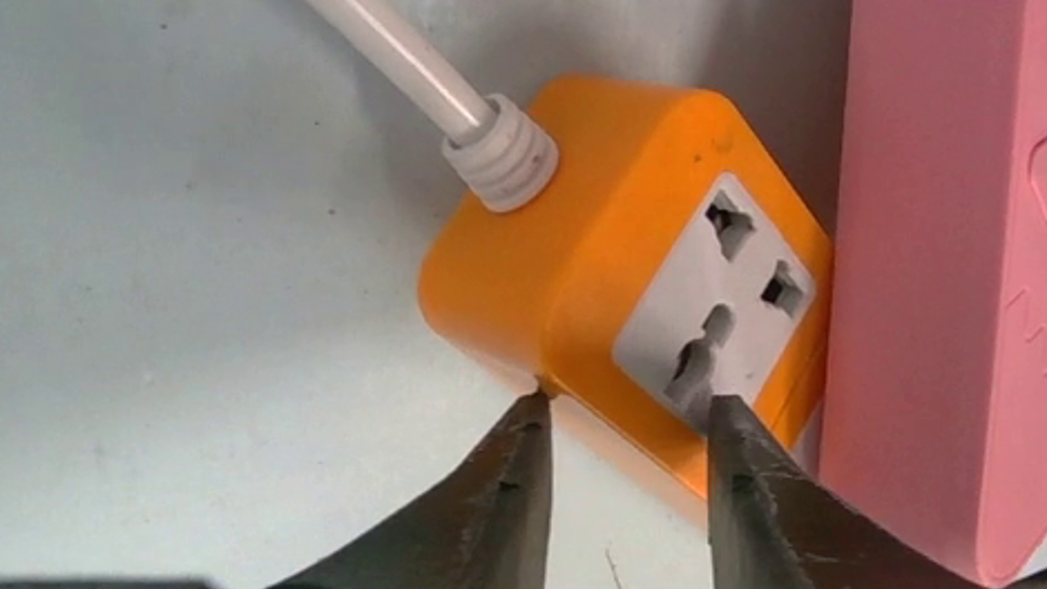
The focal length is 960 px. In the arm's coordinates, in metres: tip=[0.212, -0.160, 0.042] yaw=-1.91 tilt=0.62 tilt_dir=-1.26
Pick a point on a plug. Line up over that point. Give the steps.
Plug: at (639, 288)
Going straight down, the gripper lands at: (633, 418)
Gap right in the picture ≈ -0.002 m
Gap up in the picture ≈ 0.026 m
Picture right, in the arm's axes = (cos(yaw), sin(yaw)) = (cos(-1.91), sin(-1.91)) = (-0.333, -0.943)
Picture up, in the arm's axes = (-sin(yaw), cos(yaw)) = (0.943, -0.333)
Move = gap right × picture right + gap up × picture up = -0.002 × (-0.333, -0.943) + 0.026 × (0.943, -0.333) = (0.025, -0.007) m
Goal = tip + move = (0.212, -0.160) + (0.025, -0.007) = (0.237, -0.167) m
Length of the move = √(0.025² + (-0.007)²) = 0.026 m
Lined up already (within 0.02 m)? 0.026 ≥ 0.02, so no
